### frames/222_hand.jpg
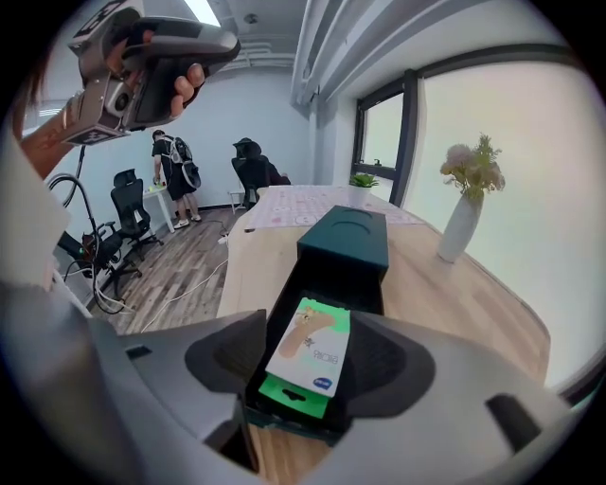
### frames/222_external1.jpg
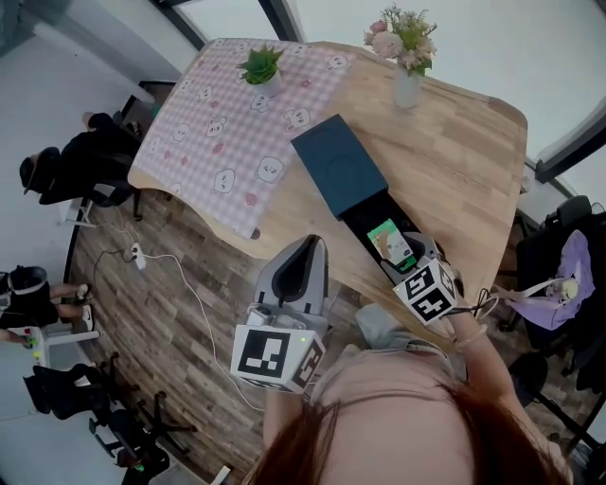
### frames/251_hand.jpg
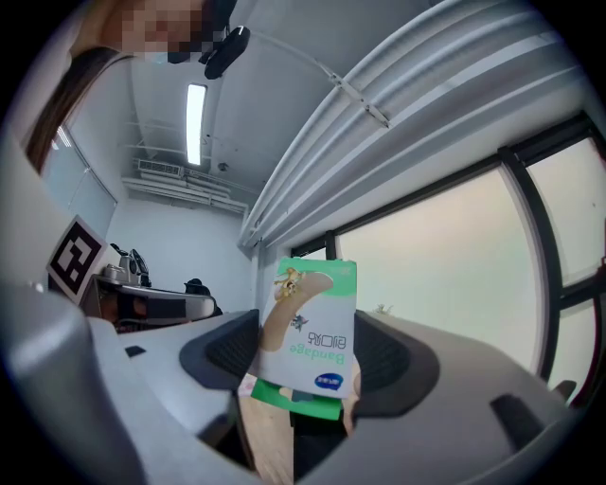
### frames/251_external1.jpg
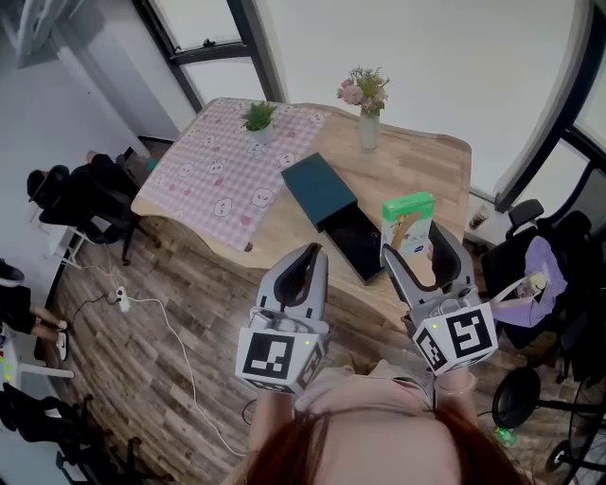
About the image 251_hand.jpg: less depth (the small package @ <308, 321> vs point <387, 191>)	The small package @ <308, 321>.
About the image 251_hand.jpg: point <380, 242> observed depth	1157 millimetres.
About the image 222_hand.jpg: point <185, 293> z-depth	954 millimetres.
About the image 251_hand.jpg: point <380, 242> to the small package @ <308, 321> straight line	1249 millimetres.
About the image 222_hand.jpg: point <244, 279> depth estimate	255 millimetres.
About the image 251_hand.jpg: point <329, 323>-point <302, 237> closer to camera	Point <329, 323>.
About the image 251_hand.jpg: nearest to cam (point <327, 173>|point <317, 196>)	Point <327, 173>.
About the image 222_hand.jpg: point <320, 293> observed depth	232 millimetres.
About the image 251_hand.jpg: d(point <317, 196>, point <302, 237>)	637 millimetres.
